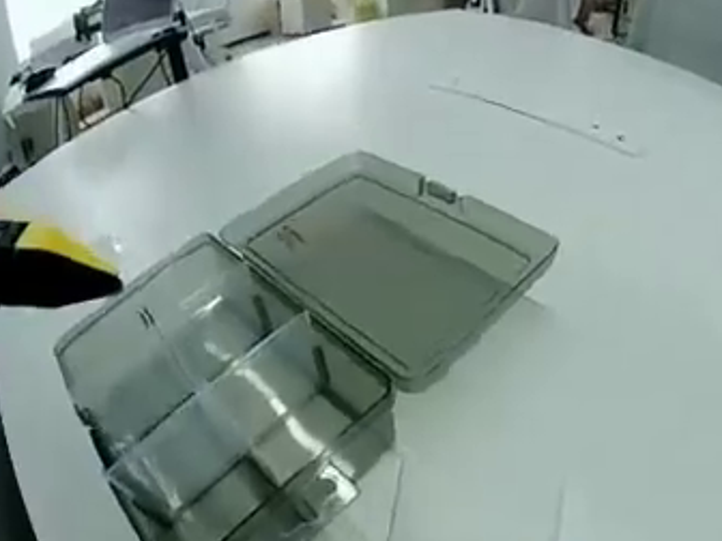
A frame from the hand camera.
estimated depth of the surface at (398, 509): 174 millimetres
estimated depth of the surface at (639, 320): 236 millimetres
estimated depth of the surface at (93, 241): 381 millimetres
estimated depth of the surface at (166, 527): 177 millimetres
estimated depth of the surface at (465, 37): 821 millimetres
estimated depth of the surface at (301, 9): 4227 millimetres
